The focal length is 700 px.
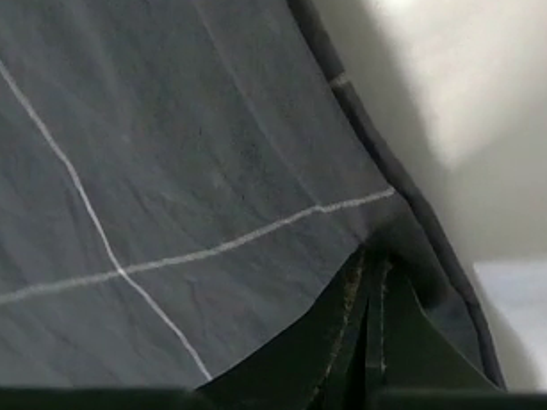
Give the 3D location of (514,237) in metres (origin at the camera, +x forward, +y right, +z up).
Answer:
(0.132, 0.047, -0.007)

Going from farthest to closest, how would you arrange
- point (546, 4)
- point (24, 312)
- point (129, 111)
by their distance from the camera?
point (24, 312) → point (129, 111) → point (546, 4)

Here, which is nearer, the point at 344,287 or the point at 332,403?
the point at 332,403

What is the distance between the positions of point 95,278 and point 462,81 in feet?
0.355

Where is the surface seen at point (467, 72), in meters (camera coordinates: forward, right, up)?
(0.118, 0.034, 0.023)

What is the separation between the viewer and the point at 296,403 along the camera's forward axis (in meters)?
0.076

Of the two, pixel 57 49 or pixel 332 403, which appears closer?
pixel 332 403

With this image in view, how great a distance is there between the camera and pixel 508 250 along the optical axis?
0.134 meters

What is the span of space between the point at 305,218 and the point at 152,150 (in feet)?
0.120

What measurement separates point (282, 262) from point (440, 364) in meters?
0.073

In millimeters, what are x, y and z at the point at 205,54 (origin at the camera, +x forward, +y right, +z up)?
(138, -13, 29)

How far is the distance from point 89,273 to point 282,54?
84mm

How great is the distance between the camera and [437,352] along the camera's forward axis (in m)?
0.091

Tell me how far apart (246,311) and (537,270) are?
0.225 ft

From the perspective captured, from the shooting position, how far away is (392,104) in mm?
127

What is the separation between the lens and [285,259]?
155mm

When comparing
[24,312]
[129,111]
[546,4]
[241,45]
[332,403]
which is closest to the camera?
[332,403]

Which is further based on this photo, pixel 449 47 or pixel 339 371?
pixel 449 47

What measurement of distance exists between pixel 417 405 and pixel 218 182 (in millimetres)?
122

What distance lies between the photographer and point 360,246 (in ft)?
0.478

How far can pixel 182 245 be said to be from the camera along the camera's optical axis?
0.166m

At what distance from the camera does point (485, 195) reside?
130 millimetres

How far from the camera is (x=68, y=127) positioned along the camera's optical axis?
0.535ft
